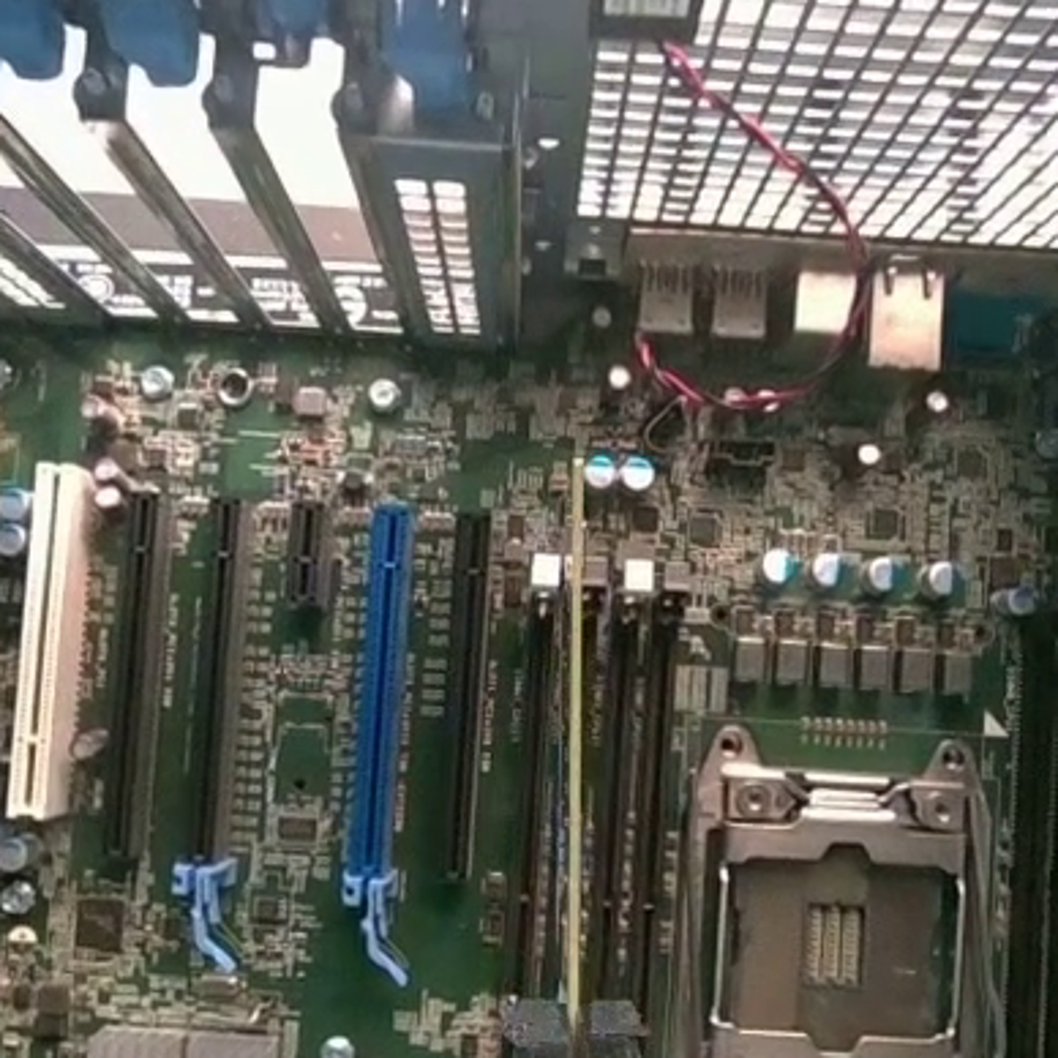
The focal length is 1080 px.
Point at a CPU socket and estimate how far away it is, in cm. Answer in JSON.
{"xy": [835, 996], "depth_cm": 26.5}
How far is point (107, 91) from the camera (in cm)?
16.7
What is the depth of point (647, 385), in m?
0.275
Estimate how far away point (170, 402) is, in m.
0.276
